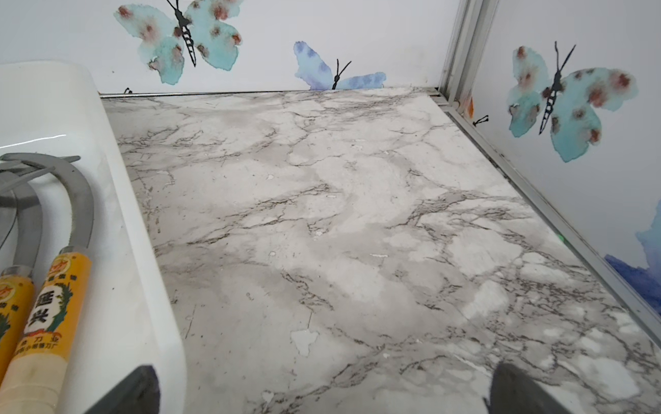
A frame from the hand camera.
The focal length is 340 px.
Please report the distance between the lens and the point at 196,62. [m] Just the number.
0.430
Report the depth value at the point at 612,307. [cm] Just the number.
24.1
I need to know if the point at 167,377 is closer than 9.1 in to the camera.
Yes.
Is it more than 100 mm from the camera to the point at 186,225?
Yes.
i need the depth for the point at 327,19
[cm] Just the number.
42.6
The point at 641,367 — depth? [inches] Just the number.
8.4
